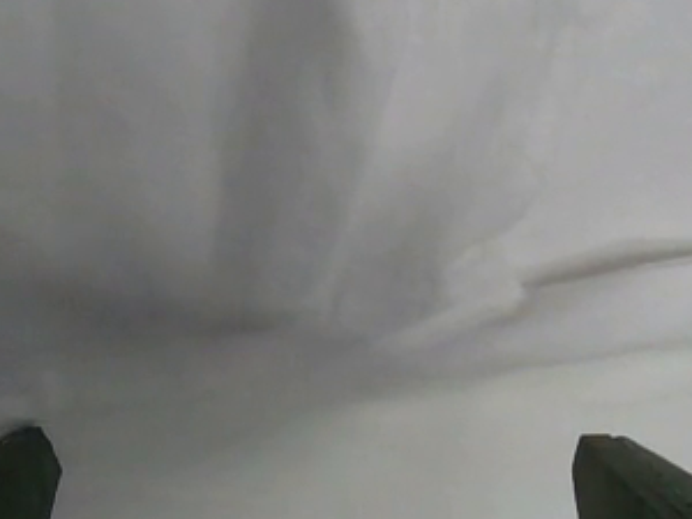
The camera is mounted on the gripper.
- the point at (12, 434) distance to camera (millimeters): 139
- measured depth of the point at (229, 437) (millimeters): 168
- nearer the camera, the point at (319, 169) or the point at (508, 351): point at (319, 169)
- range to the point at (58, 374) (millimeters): 147
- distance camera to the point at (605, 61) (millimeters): 172
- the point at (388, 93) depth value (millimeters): 153
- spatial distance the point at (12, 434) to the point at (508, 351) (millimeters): 102
